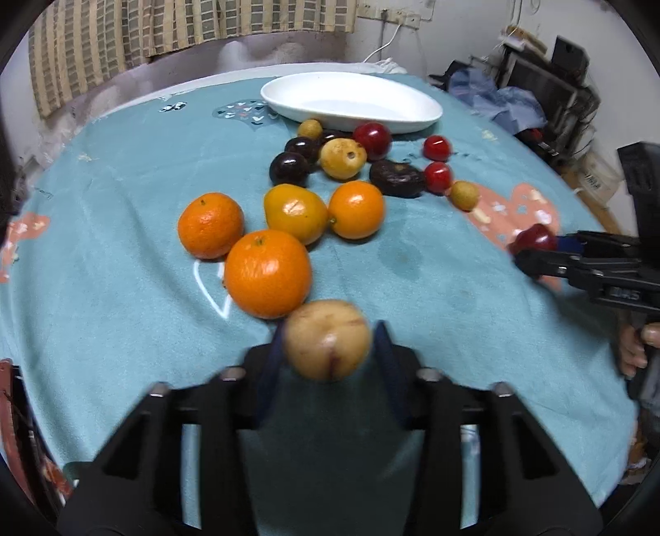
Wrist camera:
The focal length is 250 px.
What's the camera depth reading for the teal cloth at <124, 165> (inches)?

8.5in.

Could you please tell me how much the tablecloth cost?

I'm sorry, but I can't tell the tablecloth's price from a photo.

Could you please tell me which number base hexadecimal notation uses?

Base 16

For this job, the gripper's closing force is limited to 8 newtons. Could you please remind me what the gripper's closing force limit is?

The gripper's closing force limit is 8 newtons.

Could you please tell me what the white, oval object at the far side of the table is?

A plate or shallow dish

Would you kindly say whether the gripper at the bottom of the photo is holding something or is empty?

Holding a round tan fruit

